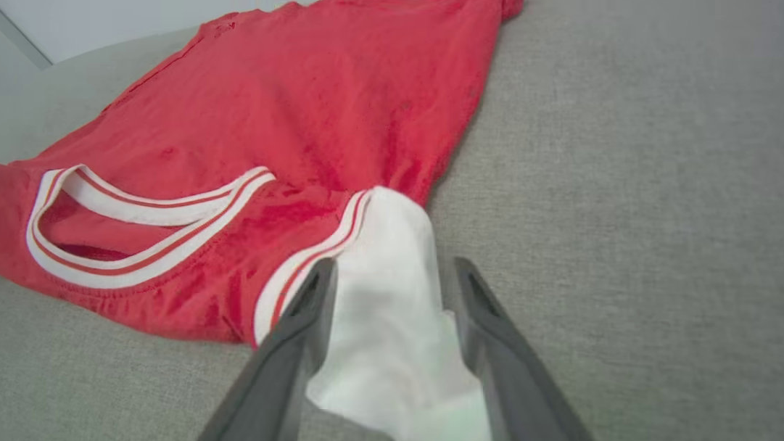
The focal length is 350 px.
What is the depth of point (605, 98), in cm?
19.5
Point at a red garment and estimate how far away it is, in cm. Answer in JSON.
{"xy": [307, 106], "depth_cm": 24.4}
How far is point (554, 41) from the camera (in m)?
0.234
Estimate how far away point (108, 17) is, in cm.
67.0
